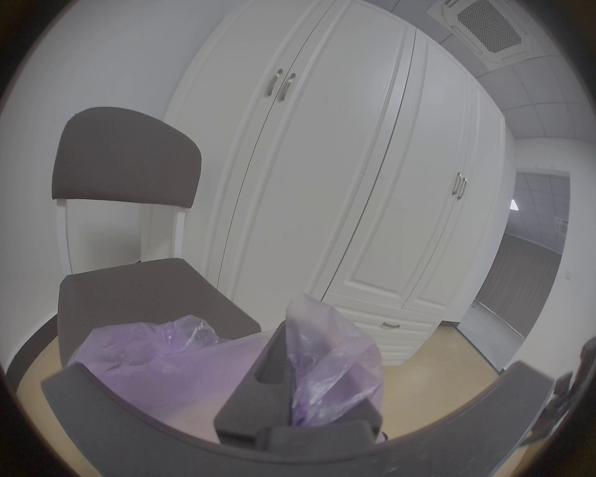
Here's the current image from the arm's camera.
Camera-to-spot at pixel 196,150 range? Roughly is fine. Don't use digits. Answer: Three hundred seventy-one millimetres.
How far is the spot at pixel 406,257 from me, looking through this camera? Roughly is fine. Don't use digits. Answer: Five hundred sixty-five millimetres.
Ranking the spot at pixel 157,311 and the spot at pixel 345,278 by distance from the camera, which comes out farther? Answer: The spot at pixel 345,278.
What's the distance to the spot at pixel 244,118 from the camera position? Roughly is fine. Don't use digits. Answer: Four hundred eighteen millimetres.
From the camera, how far is the spot at pixel 426,294? Roughly is fine. Don't use digits. Answer: Six hundred twenty-three millimetres.
